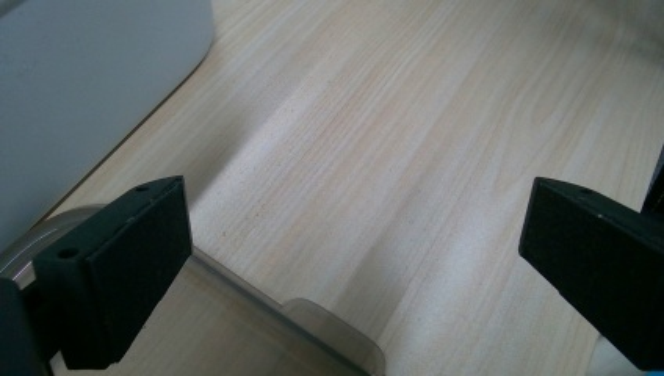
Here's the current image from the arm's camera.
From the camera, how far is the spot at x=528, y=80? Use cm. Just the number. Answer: 18.7
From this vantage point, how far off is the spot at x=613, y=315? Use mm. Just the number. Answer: 65
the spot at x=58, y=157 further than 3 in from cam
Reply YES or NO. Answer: YES
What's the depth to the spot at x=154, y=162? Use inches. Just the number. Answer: 5.8
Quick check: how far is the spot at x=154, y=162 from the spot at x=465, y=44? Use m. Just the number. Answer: 0.174
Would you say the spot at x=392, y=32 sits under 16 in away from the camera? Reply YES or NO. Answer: YES
